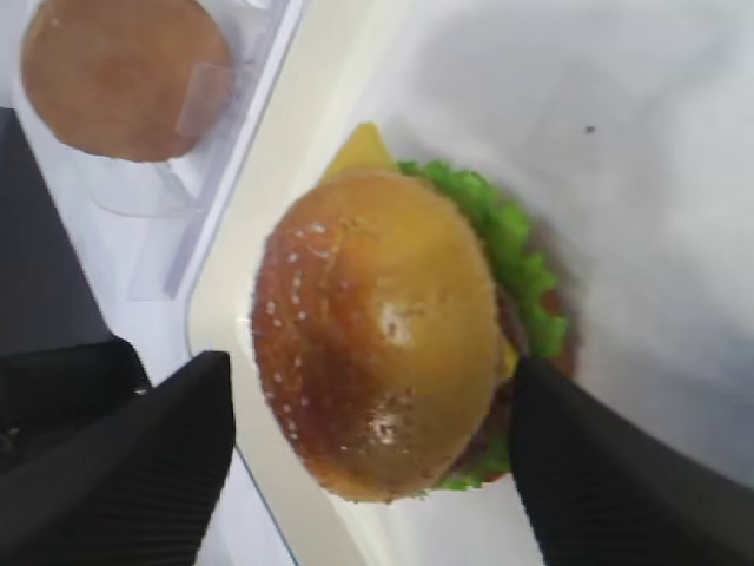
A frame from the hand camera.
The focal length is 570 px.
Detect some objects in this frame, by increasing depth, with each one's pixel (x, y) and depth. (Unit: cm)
- brown round patty: [134, 80], 28.2 cm
- clear plastic container: [174, 202], 35.9 cm

